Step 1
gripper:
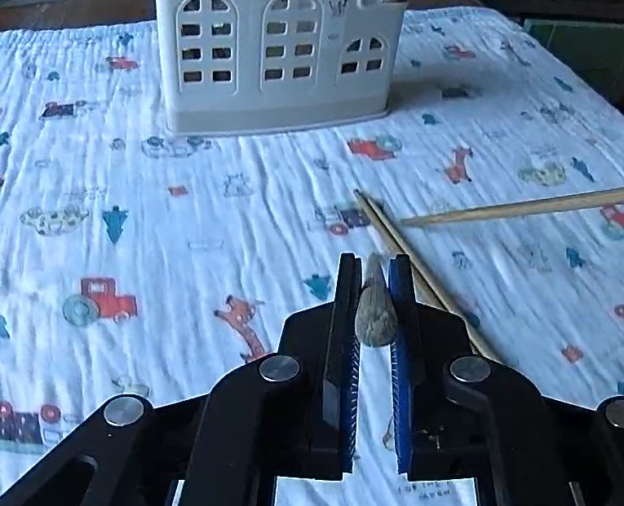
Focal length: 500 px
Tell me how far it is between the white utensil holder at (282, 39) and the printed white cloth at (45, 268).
approx. 23 cm

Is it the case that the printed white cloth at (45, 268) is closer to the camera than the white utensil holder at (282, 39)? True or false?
true

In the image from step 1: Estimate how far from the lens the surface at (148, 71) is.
approx. 45 cm

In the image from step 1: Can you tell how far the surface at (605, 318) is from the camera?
approx. 29 cm

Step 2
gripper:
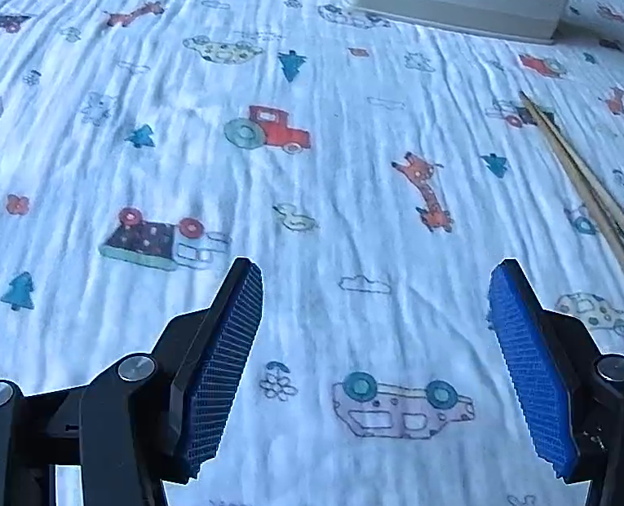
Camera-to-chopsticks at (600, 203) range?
approx. 26 cm

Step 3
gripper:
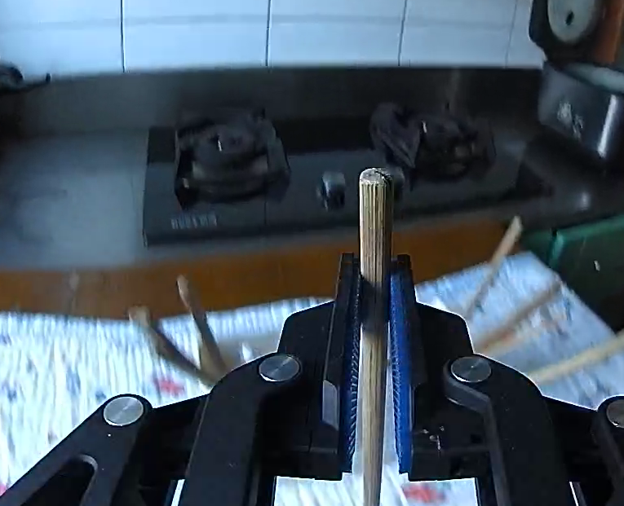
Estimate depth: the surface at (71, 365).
approx. 50 cm

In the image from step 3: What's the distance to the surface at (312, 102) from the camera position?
approx. 113 cm

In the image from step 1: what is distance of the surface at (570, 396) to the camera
approx. 25 cm

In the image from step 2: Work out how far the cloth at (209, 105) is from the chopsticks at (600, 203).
approx. 24 cm

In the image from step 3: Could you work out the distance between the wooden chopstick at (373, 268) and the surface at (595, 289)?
approx. 103 cm

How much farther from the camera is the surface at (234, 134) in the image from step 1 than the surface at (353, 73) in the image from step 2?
9 cm

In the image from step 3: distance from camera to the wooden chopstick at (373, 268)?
approx. 11 cm

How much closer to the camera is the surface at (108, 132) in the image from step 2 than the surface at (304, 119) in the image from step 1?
15 cm

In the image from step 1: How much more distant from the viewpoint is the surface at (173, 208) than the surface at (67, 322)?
approx. 6 cm

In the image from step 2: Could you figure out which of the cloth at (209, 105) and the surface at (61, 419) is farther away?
the cloth at (209, 105)

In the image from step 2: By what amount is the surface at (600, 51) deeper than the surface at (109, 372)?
approx. 31 cm

